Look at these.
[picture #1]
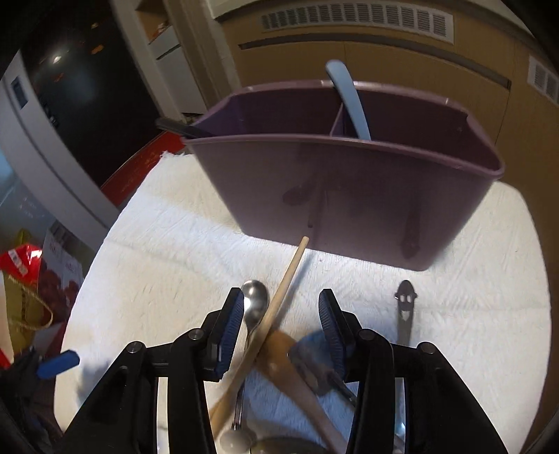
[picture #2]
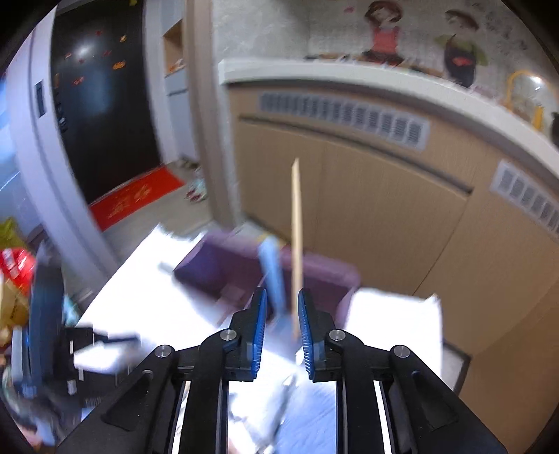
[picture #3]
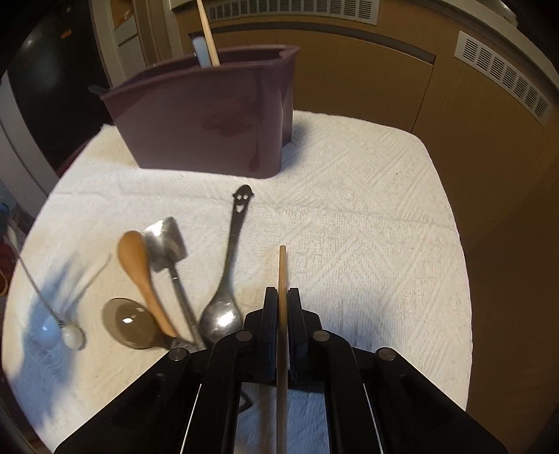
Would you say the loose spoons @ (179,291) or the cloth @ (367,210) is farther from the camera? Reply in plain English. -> Ranking the loose spoons @ (179,291) and the cloth @ (367,210) by depth, the farther comes out as the cloth.
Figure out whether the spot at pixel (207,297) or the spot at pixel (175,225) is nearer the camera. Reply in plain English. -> Looking at the spot at pixel (175,225) and the spot at pixel (207,297), what sits nearer the lens is the spot at pixel (207,297).
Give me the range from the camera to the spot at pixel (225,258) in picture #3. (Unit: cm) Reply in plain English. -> The distance from the camera to the spot at pixel (225,258) in picture #3 is 15.1 centimeters.
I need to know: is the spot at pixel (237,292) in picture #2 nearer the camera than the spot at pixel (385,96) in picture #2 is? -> yes
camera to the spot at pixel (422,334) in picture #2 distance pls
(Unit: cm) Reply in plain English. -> From the lens, the spot at pixel (422,334) in picture #2 is about 25.2 centimeters away.
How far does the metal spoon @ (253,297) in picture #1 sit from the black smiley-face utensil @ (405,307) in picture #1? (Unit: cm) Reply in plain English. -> The segment joining the black smiley-face utensil @ (405,307) in picture #1 and the metal spoon @ (253,297) in picture #1 has a length of 11.6 centimeters.
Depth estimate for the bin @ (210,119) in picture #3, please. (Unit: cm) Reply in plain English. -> Seen from the camera, the bin @ (210,119) in picture #3 lies at a depth of 14.2 centimeters.
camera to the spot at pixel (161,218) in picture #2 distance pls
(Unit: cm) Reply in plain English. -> The distance from the camera to the spot at pixel (161,218) in picture #2 is 134.9 centimeters.
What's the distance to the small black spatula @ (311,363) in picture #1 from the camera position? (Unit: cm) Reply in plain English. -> The small black spatula @ (311,363) in picture #1 is at a depth of 12.5 centimeters.
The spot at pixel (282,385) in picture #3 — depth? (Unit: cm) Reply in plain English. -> The spot at pixel (282,385) in picture #3 appears at a camera distance of 9.9 centimeters.
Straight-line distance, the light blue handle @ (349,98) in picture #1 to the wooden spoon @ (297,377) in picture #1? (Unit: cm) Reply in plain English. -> The actual distance between the light blue handle @ (349,98) in picture #1 and the wooden spoon @ (297,377) in picture #1 is close to 19.0 centimeters.
